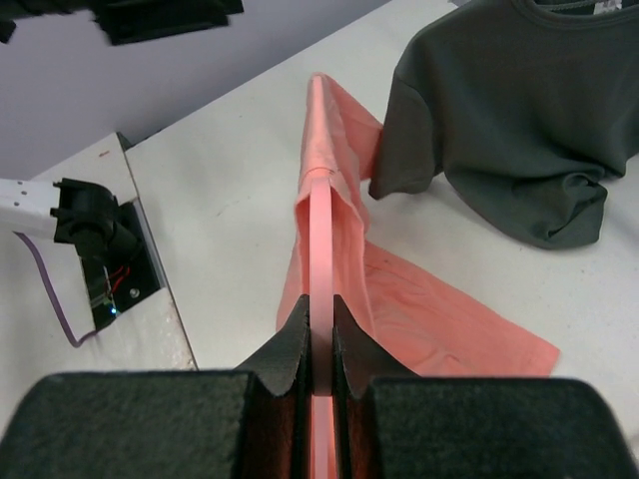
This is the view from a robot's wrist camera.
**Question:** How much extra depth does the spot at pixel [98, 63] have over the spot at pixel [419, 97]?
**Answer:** ~27.7 centimetres

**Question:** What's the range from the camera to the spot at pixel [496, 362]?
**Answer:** ~45.1 centimetres

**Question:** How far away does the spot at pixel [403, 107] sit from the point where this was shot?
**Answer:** ~41.4 centimetres

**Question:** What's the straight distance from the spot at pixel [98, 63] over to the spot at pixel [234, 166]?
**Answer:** ~30.0 centimetres

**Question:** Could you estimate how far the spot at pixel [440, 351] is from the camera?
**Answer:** ~46.4 centimetres

